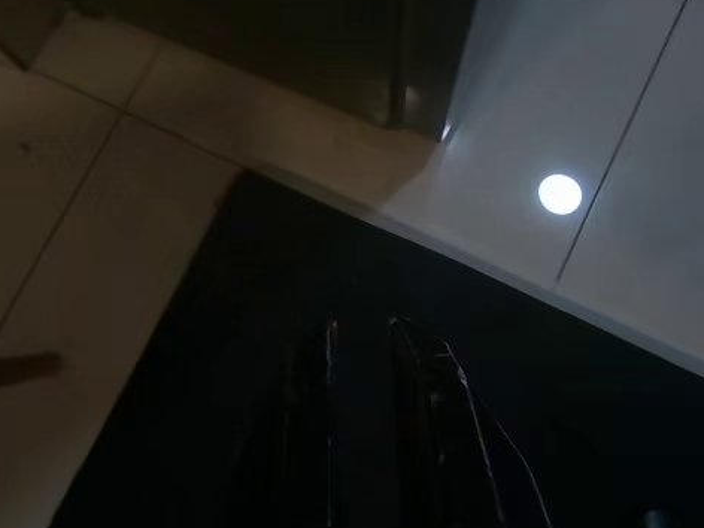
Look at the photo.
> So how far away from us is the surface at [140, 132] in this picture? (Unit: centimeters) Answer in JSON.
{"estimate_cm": 85.8}
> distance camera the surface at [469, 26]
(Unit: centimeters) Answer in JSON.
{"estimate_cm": 50.4}
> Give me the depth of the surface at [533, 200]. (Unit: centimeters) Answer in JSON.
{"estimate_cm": 77.9}
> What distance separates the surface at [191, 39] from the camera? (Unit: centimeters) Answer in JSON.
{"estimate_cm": 82.7}
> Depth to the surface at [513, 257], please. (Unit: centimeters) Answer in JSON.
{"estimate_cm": 76.3}
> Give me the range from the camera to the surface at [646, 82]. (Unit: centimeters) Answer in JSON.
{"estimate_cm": 81.0}
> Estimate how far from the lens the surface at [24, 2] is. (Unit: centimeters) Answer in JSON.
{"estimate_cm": 83.0}
